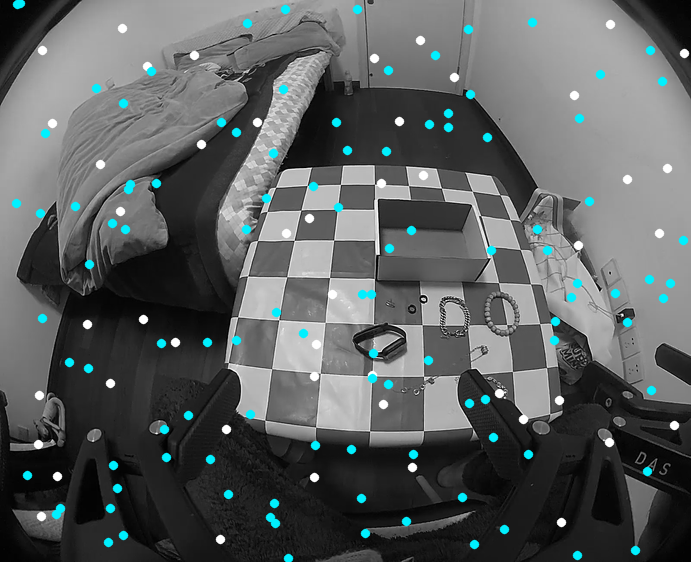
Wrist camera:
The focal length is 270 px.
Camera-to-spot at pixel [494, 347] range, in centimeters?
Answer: about 37.2 cm
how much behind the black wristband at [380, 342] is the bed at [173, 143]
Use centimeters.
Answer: about 14.1 cm
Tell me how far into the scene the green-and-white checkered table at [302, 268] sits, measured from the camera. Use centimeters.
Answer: about 46.0 cm
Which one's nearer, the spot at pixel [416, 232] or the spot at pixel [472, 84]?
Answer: the spot at pixel [416, 232]
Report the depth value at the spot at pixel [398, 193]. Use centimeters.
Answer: about 53.3 cm
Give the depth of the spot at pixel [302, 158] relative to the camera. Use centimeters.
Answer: about 132.9 cm
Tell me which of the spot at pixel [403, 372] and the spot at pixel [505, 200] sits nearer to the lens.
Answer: the spot at pixel [403, 372]
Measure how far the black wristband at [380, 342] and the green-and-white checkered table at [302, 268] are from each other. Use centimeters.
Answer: about 18.6 cm
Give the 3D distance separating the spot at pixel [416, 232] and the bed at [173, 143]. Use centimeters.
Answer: about 68.8 cm
